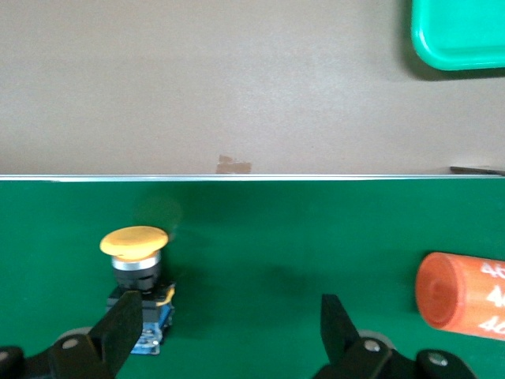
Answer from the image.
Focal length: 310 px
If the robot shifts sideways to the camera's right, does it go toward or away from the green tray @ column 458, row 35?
Toward

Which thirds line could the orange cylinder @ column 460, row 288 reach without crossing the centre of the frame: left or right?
Right

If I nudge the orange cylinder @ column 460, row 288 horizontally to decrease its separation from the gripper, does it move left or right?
Left

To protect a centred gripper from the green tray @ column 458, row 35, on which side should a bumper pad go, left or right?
Right

